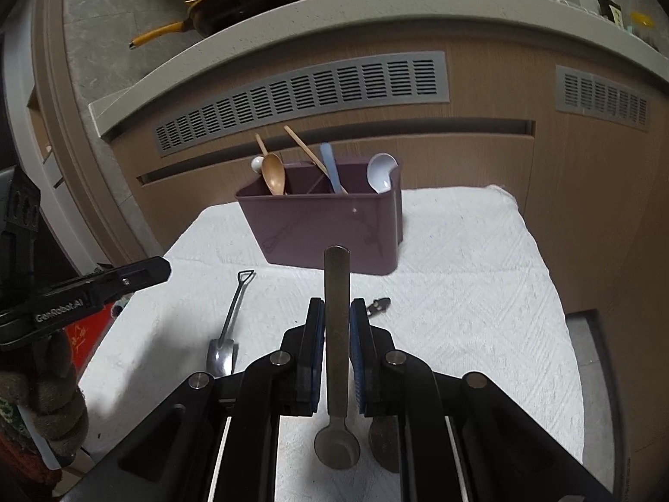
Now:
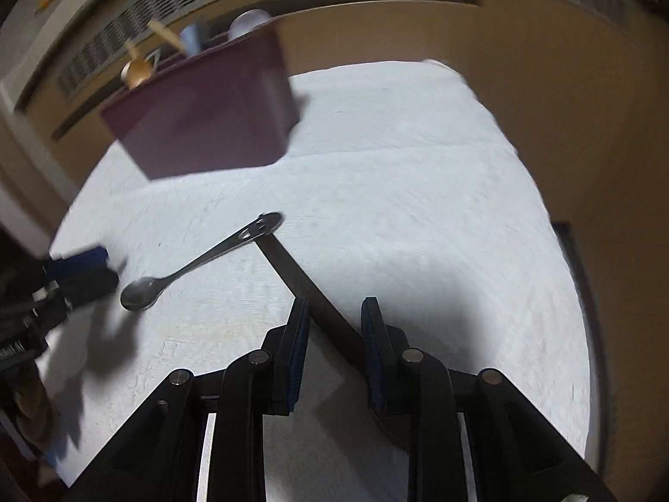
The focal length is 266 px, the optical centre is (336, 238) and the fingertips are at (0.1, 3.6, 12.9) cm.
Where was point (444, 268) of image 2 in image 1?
[500, 352]
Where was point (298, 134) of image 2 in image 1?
[403, 252]
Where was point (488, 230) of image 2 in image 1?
[527, 329]
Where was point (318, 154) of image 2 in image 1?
[420, 272]
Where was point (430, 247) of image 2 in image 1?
[492, 340]
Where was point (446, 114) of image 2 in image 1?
[504, 243]
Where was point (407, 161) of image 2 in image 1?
[480, 283]
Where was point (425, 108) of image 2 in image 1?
[491, 238]
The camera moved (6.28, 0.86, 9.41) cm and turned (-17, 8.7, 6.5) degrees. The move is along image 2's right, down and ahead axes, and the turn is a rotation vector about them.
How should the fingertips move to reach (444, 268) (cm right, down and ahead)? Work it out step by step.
Same point in image 1: (500, 352)
Lens distortion: too large to triangulate
Depth by eye ≈ 12.9 cm
Right of the camera ≈ 5.6 cm
Down from the camera ≈ 1.6 cm
Offset = (right, down, depth) - fingertips = (5.6, 1.6, 12.9) - (0.1, 3.6, 12.9) = (5.5, -2.0, 0.0) cm
Between the fingers? no
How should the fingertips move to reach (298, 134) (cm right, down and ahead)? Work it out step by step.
Same point in image 1: (403, 252)
Lens distortion: too large to triangulate
Depth by eye ≈ 21.9 cm
Right of the camera ≈ -3.3 cm
Down from the camera ≈ -9.0 cm
Offset = (right, down, depth) - fingertips = (-3.3, -9.0, 21.9) - (0.1, 3.6, 12.9) = (-3.4, -12.6, 9.0) cm
Between the fingers? no
